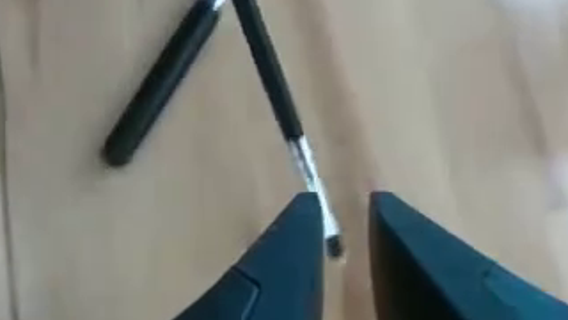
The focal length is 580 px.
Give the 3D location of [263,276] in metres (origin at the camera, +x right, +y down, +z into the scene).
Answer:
(-0.002, 0.014, 0.073)

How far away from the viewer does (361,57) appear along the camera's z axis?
0.250m

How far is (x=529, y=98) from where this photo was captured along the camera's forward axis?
0.273 meters

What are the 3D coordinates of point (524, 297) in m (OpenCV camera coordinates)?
(0.028, 0.016, 0.067)

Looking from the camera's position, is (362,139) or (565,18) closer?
(362,139)

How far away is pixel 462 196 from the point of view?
0.251m

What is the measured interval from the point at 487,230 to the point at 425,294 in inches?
7.48

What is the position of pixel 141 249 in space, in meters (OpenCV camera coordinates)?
(-0.050, 0.031, 0.207)

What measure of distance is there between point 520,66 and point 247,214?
15.6 cm

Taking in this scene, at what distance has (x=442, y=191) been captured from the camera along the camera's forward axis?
0.815 feet

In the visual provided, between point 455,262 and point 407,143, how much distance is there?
176 millimetres

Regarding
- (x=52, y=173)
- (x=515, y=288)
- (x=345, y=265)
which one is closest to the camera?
(x=515, y=288)

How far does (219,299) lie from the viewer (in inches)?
2.65

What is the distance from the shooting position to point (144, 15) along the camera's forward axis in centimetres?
22.4

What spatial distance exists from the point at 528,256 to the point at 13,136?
0.215 meters

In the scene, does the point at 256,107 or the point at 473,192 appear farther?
the point at 473,192

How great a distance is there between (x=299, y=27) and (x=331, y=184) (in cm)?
6.8

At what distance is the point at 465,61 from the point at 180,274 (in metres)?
0.161

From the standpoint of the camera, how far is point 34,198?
0.656 ft

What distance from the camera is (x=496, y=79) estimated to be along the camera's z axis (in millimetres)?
270

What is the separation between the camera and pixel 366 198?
23.7 cm

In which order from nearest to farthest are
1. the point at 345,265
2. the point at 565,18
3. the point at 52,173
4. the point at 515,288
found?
the point at 515,288
the point at 52,173
the point at 345,265
the point at 565,18

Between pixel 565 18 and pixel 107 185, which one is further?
pixel 565 18
